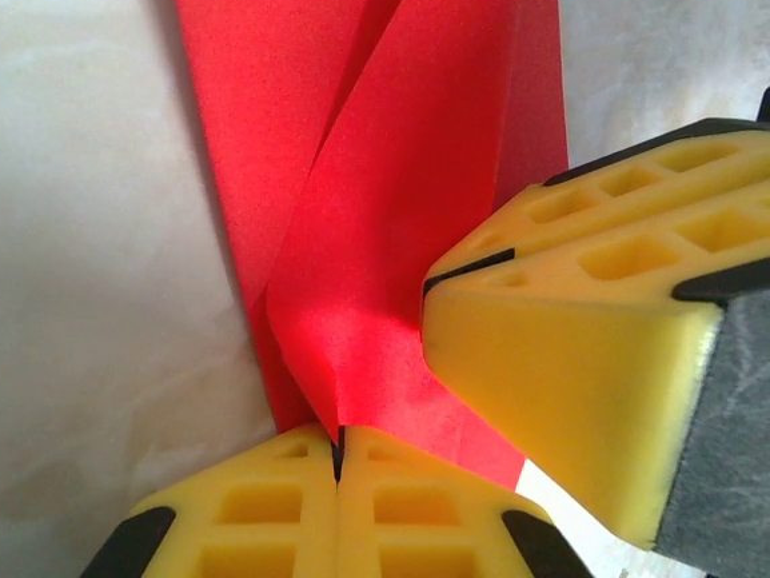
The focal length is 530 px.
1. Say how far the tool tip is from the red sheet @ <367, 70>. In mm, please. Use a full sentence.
The Euclidean distance from the gripper fingertips to the red sheet @ <367, 70> is 66 mm.
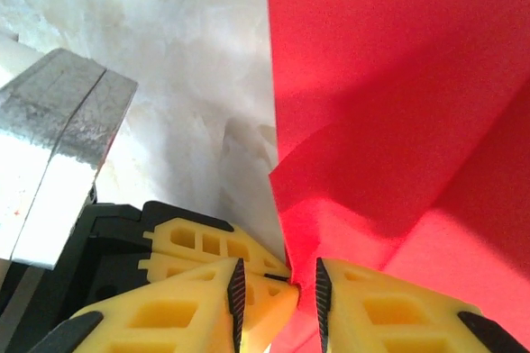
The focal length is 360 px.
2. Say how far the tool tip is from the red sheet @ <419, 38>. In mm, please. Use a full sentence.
The Euclidean distance from the gripper fingertips to the red sheet @ <419, 38> is 73 mm.
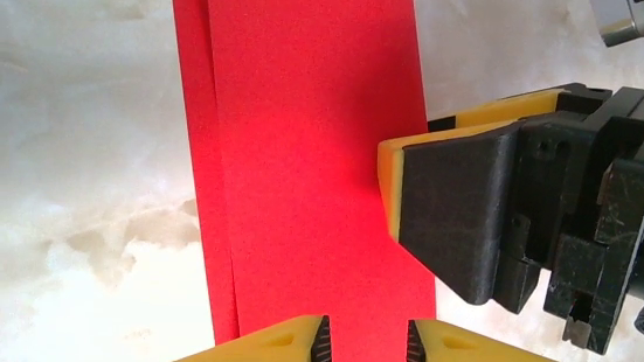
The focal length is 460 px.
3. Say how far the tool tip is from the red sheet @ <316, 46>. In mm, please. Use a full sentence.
The Euclidean distance from the gripper fingertips to the red sheet @ <316, 46> is 126 mm.
